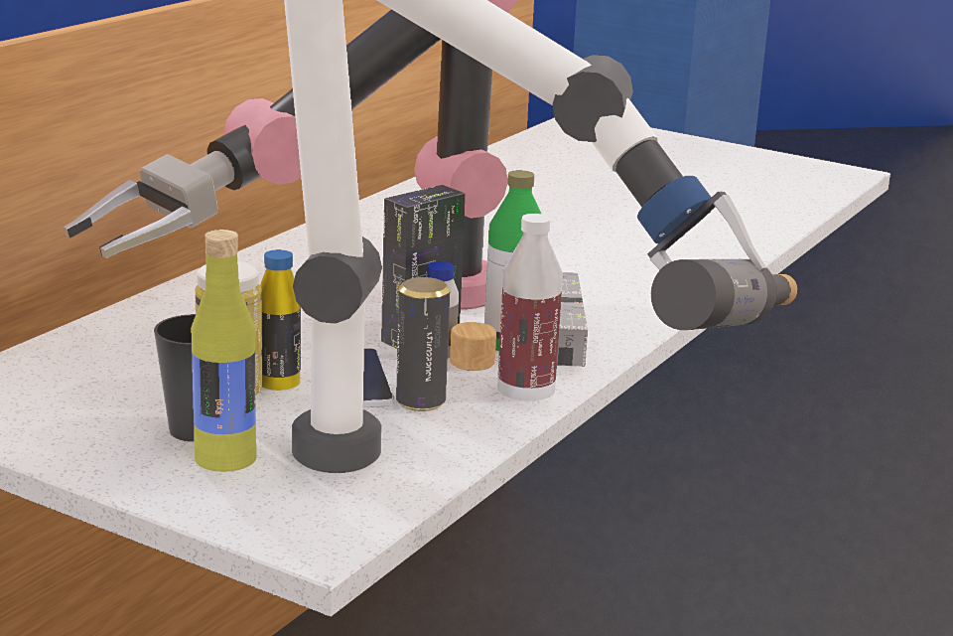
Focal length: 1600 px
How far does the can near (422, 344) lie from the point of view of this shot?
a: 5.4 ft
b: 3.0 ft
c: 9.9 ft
a: 5.4 ft
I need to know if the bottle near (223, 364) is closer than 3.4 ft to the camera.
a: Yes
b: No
b: No
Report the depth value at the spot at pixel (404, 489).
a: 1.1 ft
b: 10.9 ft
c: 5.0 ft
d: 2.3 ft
c: 5.0 ft
